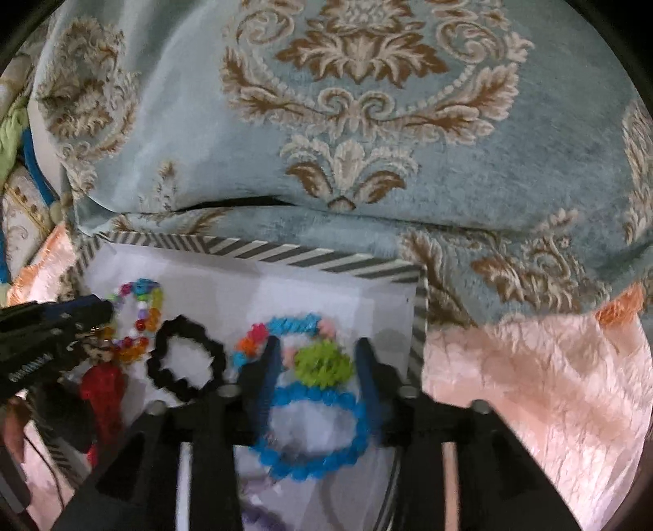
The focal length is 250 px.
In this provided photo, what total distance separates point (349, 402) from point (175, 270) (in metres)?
0.169

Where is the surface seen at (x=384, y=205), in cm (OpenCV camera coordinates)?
(4.3, -4.6, 14.8)

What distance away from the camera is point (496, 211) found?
4.96 inches

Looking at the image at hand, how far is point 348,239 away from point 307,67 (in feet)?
0.384

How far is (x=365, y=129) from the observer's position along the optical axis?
5.07 inches

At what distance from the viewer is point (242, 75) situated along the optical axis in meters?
0.121

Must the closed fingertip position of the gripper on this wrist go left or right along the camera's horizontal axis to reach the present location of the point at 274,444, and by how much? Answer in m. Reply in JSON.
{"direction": "left", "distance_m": 0.024}

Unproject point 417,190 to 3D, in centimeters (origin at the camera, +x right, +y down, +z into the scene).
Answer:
(6.2, -5.4, 13.7)

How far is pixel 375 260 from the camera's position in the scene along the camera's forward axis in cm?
13.6

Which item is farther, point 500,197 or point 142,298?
point 142,298

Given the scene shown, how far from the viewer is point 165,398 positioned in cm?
13.4

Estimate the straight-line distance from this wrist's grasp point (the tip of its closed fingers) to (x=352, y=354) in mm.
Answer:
23

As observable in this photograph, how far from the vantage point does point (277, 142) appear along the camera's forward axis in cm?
14.2

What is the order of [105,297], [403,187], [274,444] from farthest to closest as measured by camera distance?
1. [105,297]
2. [403,187]
3. [274,444]

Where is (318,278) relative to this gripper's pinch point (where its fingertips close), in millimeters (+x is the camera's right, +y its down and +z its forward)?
(1, -37, 31)

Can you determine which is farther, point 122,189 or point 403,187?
point 122,189

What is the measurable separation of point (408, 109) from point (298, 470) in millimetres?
205

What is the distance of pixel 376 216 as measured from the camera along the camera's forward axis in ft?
0.524

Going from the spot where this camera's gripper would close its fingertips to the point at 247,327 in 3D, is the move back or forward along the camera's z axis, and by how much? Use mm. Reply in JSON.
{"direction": "forward", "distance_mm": 27}

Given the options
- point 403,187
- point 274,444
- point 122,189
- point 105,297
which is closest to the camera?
point 274,444

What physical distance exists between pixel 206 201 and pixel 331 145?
4.40 inches

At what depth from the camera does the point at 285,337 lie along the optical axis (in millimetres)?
150

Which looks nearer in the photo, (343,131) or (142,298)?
(343,131)

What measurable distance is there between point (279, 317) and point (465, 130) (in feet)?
0.535

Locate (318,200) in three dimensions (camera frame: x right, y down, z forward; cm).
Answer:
(0.2, -5.1, 15.7)

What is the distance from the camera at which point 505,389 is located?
0.112m

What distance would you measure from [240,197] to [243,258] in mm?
48
